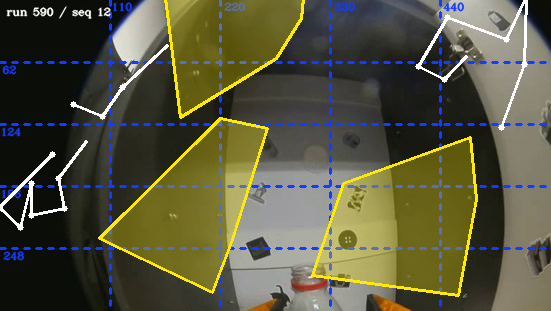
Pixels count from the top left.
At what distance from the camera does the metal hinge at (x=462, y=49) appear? 19.6 centimeters
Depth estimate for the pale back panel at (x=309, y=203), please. 41.0 centimeters
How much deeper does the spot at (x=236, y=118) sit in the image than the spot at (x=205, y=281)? 24.4 centimeters
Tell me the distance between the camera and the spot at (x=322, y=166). 43.7 centimeters
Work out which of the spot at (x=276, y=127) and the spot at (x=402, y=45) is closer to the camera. The spot at (x=402, y=45)
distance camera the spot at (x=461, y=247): 19.7 centimeters
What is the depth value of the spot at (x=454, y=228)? 22.1 centimeters
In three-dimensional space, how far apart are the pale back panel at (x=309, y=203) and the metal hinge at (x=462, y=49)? 40.8 centimeters
